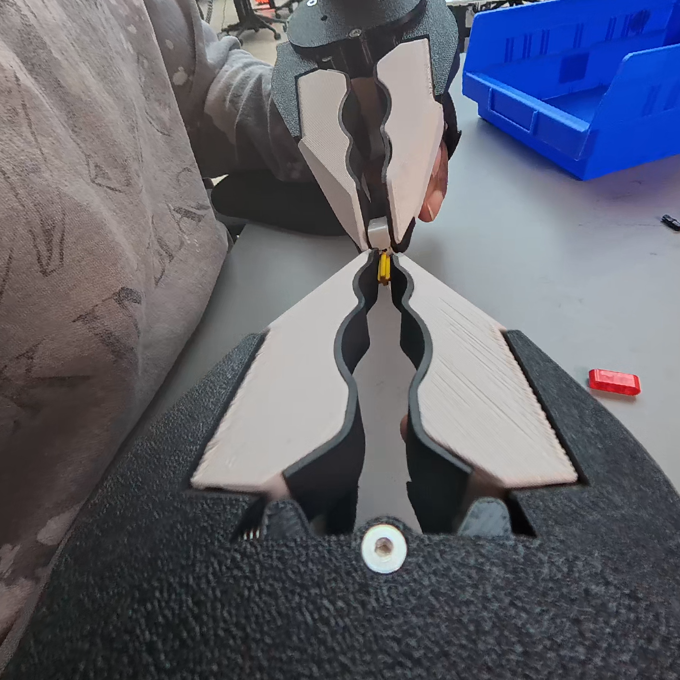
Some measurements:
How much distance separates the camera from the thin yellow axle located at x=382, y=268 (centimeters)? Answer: Roughly 12.9cm.
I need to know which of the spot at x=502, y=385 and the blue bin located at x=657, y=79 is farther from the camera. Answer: The blue bin located at x=657, y=79, it's more distant.
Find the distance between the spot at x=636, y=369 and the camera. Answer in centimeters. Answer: Somewhere near 19.6cm.
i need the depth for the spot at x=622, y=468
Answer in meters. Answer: About 0.063m from the camera.
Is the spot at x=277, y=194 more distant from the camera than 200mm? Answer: yes
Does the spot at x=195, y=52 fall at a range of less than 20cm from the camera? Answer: no
